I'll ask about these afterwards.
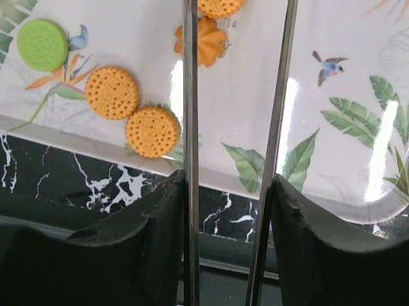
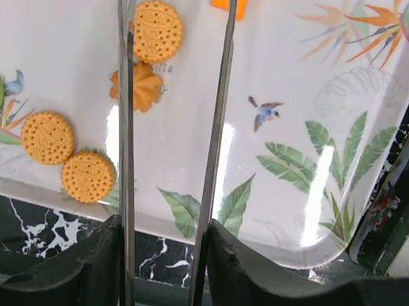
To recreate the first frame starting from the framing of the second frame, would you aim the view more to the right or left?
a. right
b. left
b. left
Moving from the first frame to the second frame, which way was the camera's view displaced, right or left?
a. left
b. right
b. right
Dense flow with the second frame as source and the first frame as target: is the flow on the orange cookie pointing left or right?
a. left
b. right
b. right
